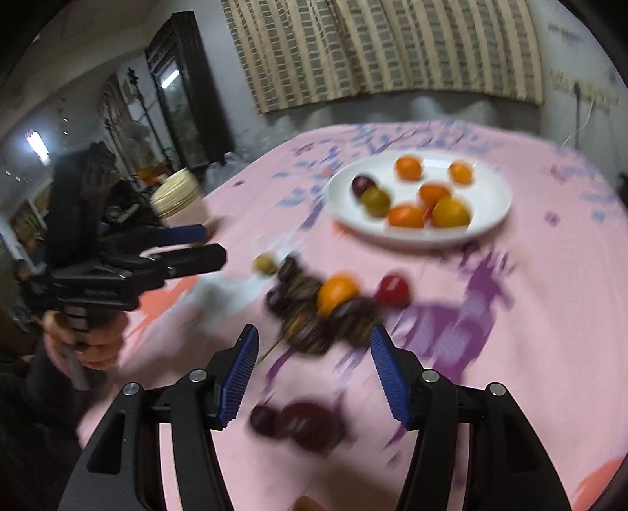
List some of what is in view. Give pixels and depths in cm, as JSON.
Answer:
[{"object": "white plate", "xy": [499, 197], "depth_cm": 23.0}, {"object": "cream lid", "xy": [177, 193], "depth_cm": 31.5}]

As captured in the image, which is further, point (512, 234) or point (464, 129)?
point (464, 129)

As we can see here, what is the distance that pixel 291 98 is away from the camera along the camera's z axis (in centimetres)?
100.2

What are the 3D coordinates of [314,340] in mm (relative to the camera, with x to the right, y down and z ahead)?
(0, 55, 179)

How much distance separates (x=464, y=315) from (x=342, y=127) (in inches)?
26.70

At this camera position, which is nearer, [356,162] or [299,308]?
[299,308]

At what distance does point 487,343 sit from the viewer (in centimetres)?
14.5

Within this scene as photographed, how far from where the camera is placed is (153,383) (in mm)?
199

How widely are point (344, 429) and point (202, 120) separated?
1.70 m

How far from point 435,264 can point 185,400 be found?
228 millimetres

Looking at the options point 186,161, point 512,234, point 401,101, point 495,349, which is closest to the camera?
point 495,349

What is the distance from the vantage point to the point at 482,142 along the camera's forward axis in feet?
1.31

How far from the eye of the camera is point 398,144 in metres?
0.46

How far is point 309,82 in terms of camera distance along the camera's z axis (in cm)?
83.4

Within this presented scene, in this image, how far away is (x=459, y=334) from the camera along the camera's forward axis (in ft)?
0.53

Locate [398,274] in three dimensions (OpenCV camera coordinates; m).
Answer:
(0.069, 0.005, 0.192)

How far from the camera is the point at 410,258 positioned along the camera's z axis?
0.763ft

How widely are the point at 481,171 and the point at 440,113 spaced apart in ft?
2.56
